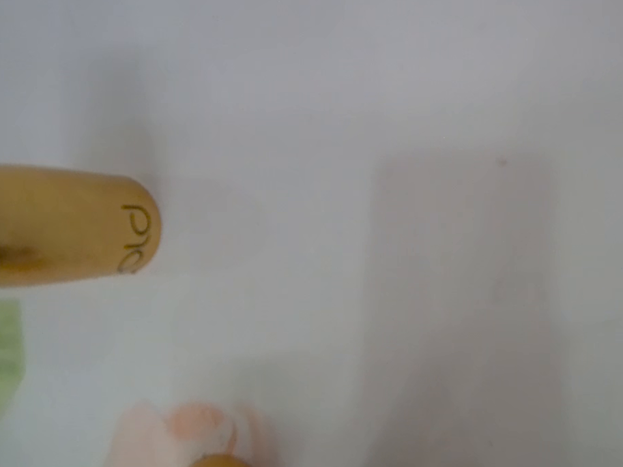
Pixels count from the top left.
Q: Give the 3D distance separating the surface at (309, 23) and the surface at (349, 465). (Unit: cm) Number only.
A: 8.4
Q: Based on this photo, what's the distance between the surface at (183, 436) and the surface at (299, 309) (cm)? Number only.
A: 3.7
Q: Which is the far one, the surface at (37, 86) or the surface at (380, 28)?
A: surface at (37, 86)
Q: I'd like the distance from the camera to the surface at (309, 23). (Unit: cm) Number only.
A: 9.2
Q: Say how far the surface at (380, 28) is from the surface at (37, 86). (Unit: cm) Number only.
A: 7.0
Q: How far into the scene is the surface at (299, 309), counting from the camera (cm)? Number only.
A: 9.6
